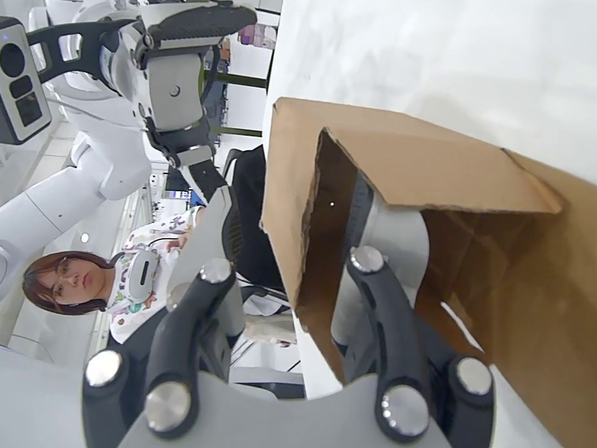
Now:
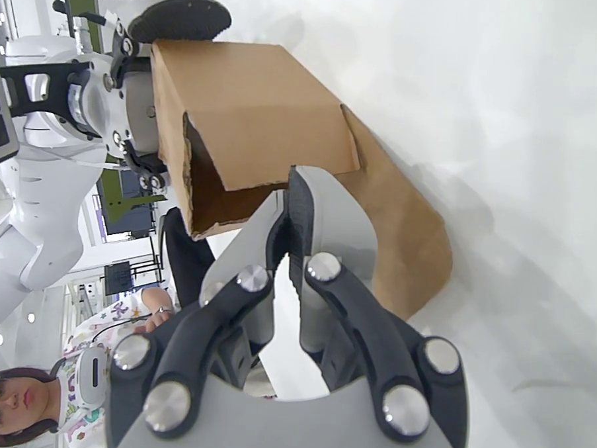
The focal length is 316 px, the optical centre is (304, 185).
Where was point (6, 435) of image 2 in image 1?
[63, 305]
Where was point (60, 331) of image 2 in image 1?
[123, 208]
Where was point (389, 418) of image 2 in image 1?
on the gripper
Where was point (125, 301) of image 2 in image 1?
[184, 216]
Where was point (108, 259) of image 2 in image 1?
hidden
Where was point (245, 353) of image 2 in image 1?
on the gripper
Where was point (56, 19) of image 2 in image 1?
out of view
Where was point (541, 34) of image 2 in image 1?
out of view
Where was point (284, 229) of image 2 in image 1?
moved
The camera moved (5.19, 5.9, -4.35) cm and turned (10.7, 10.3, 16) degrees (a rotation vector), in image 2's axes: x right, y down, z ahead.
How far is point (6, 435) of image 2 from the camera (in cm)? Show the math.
Match in image 1: (63, 305)
Lens distortion: too large to triangulate
Estimated depth ~ 67.5 cm
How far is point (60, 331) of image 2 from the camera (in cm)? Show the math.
Match in image 1: (123, 208)
Lens distortion: too large to triangulate
Estimated depth ~ 408.3 cm
